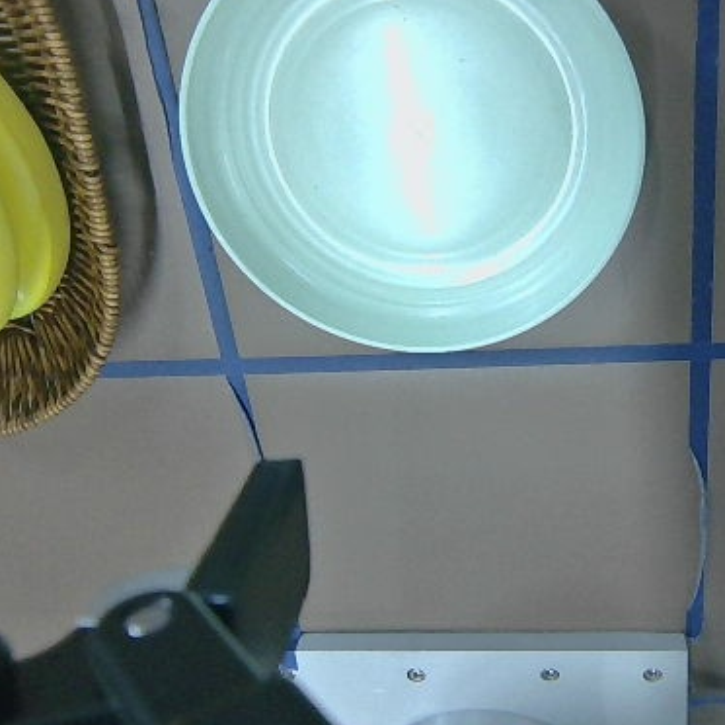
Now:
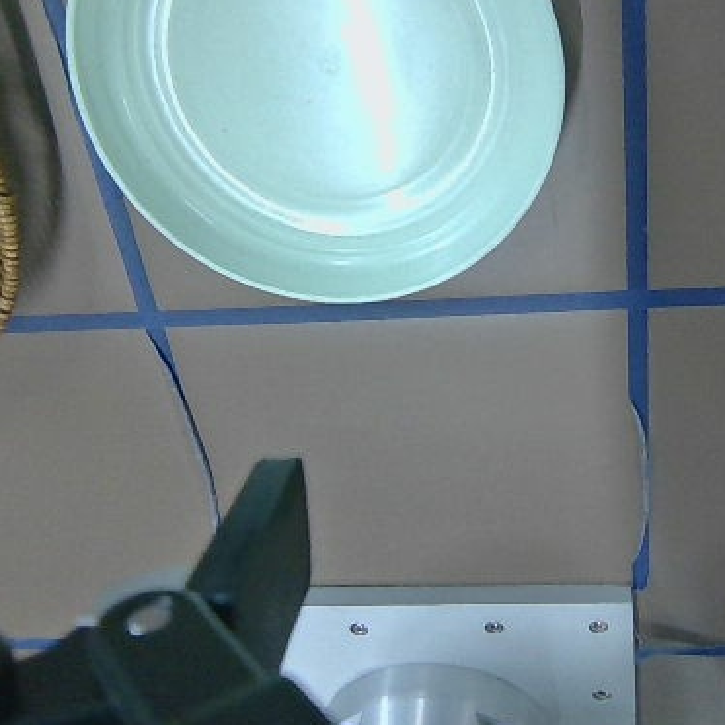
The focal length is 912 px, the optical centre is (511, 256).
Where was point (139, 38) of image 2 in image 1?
[244, 101]
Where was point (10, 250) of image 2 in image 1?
[112, 299]
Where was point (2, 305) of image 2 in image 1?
[100, 351]
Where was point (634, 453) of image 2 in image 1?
[692, 501]
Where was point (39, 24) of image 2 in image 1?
[148, 89]
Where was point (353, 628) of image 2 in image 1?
[411, 674]
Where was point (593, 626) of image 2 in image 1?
[647, 674]
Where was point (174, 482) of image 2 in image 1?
hidden
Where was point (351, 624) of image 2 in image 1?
[409, 670]
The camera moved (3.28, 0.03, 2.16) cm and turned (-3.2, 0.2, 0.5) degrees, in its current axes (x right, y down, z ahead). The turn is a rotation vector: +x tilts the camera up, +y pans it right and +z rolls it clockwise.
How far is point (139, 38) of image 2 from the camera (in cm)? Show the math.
In image 1: (244, 101)
Lens distortion: small
Corrected for the turn = (244, 101) rotated by (3.2, -0.2, -0.5) degrees = (236, 50)
Shift in x = 236 − 139 = 97 px
Pixels from centre = 236 − 511 = -275 px
Depth = (focal length × move right − pixels from centre × move ahead) / shift = (912 × 3.28 − (-275) × 2.16) / 97 = (2991.36 − (-594)) / 97 = 3585.36 / 97 = 37.0 cm
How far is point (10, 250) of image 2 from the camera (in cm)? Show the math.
In image 1: (112, 299)
Lens distortion: small
Corrected for the turn = (112, 299) rotated by (3.2, -0.2, -0.5) degrees = (109, 252)
Shift in x = 109 − 10 = 99 px
Pixels from centre = 109 − 511 = -402 px
Depth = (focal length × move right − pixels from centre × move ahead) / shift = (912 × 3.28 − (-402) × 2.16) / 99 = (2991.36 − (-868.32)) / 99 = 3859.68 / 99 = 39.0 cm
